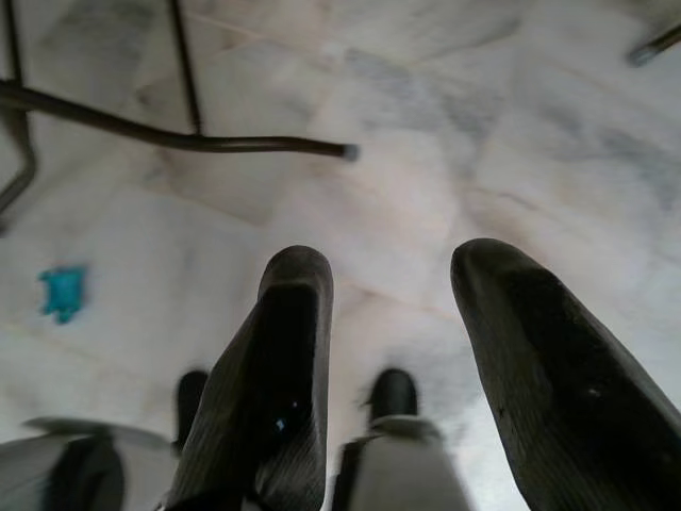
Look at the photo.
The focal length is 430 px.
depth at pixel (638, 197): 25.0 in
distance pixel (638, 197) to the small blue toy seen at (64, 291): 34.7 in
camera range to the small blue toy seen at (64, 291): 26.3 in
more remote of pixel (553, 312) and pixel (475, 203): pixel (475, 203)
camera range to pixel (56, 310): 26.2 in
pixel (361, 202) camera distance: 25.9 in
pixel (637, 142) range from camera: 25.6 in
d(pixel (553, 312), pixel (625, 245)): 26.6 in
